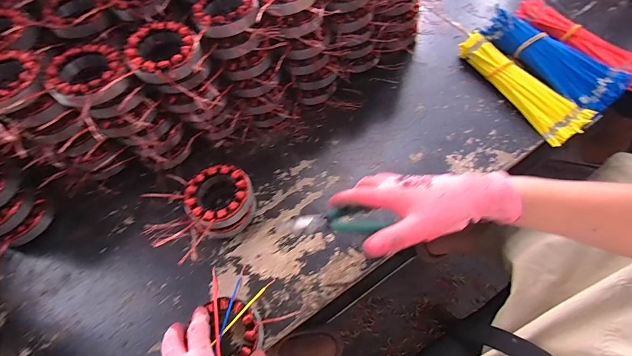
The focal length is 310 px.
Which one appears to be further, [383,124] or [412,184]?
[383,124]

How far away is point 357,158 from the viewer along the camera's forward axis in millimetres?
498

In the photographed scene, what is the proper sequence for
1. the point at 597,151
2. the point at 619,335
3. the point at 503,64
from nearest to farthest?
the point at 619,335, the point at 503,64, the point at 597,151

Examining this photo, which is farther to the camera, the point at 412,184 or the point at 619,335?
the point at 619,335

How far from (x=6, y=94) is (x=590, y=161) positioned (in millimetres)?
1338

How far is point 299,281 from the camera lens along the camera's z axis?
403 mm

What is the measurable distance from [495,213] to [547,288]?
27.3 cm

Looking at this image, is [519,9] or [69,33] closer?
[69,33]

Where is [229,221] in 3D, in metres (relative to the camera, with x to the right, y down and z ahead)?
(-0.119, 0.060, 0.428)

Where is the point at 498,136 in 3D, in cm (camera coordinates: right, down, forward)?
(28.6, -6.6, 48.7)

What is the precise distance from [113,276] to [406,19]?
0.615 m

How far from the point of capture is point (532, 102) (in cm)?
48.6

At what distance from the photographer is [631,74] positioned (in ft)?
1.625

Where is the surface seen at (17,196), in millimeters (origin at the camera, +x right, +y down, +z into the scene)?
(-414, 26, 431)

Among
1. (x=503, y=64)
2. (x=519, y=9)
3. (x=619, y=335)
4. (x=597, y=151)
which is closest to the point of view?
(x=619, y=335)

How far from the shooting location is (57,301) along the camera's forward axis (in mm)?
413

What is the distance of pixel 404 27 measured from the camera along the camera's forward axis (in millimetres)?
554

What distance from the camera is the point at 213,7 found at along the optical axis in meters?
0.429

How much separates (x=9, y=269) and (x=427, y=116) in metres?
0.669

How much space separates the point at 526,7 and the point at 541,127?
0.888 feet

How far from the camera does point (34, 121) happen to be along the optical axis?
15.30 inches

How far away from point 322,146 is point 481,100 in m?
0.279

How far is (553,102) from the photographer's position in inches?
18.99
